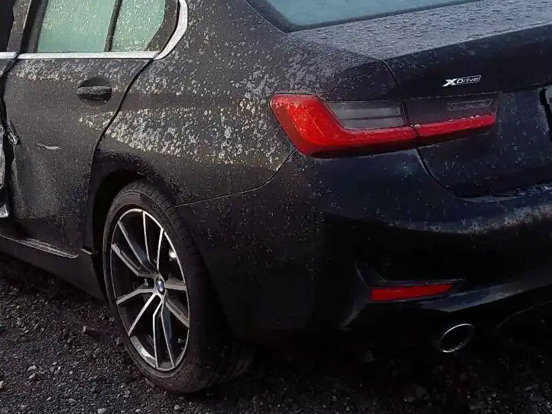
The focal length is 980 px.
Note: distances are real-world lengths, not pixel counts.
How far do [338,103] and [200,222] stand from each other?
2.21ft

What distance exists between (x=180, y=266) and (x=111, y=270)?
518 millimetres

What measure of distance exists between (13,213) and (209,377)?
55.1 inches

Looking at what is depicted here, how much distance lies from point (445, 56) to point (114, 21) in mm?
1493

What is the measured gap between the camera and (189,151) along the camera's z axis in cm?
321

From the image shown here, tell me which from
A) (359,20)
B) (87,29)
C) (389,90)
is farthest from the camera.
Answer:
(87,29)

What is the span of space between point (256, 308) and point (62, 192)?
46.1 inches

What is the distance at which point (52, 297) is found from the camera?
4.65m

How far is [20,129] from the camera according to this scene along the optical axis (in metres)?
4.19

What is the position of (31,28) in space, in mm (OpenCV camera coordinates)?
(-1069, -781, 4295)

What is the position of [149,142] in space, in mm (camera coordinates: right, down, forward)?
(-430, -222, 3365)

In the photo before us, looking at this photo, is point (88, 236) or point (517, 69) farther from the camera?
point (88, 236)

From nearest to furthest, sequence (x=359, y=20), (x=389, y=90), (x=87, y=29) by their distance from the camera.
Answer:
(x=389, y=90), (x=359, y=20), (x=87, y=29)

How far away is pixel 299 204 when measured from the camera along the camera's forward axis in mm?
2881

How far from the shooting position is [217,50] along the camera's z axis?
3.23 meters

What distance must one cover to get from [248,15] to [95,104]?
0.79 meters

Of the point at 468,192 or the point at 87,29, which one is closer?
the point at 468,192

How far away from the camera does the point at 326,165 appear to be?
282 cm

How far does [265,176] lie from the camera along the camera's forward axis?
296 cm

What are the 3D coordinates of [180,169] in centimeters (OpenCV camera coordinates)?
(-31, -12, 324)

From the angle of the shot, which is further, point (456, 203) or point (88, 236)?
point (88, 236)

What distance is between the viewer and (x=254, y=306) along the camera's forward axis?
315cm

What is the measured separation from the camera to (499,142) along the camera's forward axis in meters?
2.88
